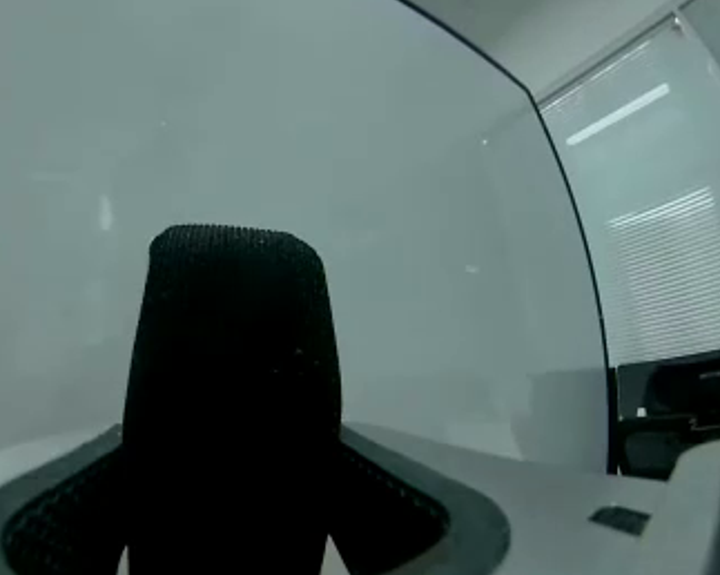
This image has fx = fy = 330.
Please tell me the depth of point [431, 23] as seen from the camera.
[1] 470 mm [2] 976 mm [3] 2026 mm [4] 4206 mm
1
What's the length of the vector from point [431, 23] to point [475, 34]?
[1] 3620 mm [2] 6099 mm [3] 2148 mm
3
Is the gap between the camera and point [313, 14] smaller than 700 mm?
[1] No [2] Yes
2
What's the camera's distance to point [313, 12]?
[1] 272 mm [2] 57 mm [3] 125 mm
1
What's the 3D distance point [313, 14] to point [313, 12] in mm?
4 mm
From this vantage point, how far off is point [475, 34]?
[1] 18136 mm [2] 4238 mm [3] 8767 mm [4] 2049 mm
4
